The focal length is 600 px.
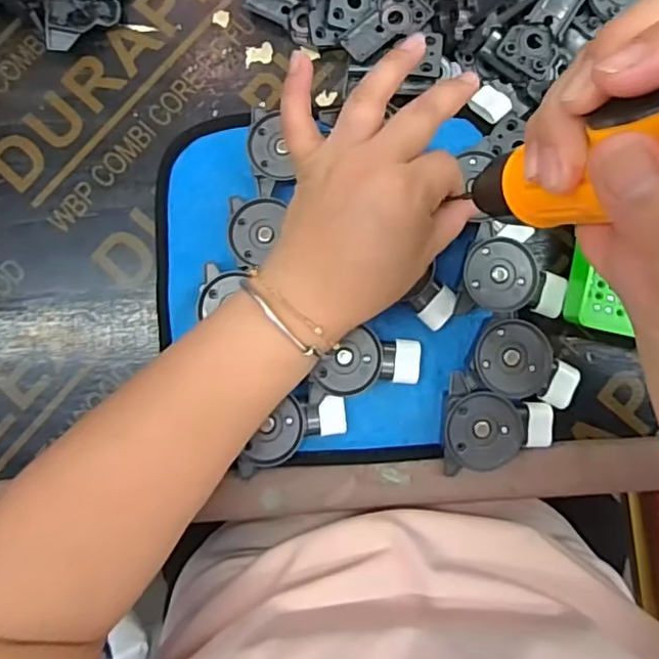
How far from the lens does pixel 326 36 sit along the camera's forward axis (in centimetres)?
36.0

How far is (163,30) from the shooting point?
378 mm

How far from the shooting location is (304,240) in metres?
0.287

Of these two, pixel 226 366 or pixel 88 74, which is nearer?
pixel 226 366

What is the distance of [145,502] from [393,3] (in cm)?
31.8

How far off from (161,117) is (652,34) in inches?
12.63

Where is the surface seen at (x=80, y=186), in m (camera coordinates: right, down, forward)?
(-0.161, -0.097, 0.384)

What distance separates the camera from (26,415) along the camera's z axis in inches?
15.47

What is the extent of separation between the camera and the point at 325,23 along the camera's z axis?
1.175 feet

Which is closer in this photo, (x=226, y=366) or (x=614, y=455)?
(x=226, y=366)

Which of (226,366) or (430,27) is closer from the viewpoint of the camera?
(226,366)

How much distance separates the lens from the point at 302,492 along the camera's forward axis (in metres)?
0.381

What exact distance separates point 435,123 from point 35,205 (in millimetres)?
264

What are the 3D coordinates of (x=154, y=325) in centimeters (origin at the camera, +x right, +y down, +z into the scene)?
(-10.9, -0.8, 38.7)

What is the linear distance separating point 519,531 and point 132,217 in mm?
298

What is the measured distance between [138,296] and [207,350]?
0.123 m

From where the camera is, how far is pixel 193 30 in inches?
14.89

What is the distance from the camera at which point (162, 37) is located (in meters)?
0.380

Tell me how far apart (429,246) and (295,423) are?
13.1 cm

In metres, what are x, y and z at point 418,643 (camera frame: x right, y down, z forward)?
(0.038, 0.128, 0.284)

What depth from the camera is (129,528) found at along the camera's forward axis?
278 millimetres

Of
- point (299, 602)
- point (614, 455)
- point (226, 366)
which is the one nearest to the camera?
point (226, 366)

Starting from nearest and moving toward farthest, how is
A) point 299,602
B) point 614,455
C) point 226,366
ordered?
point 226,366
point 299,602
point 614,455
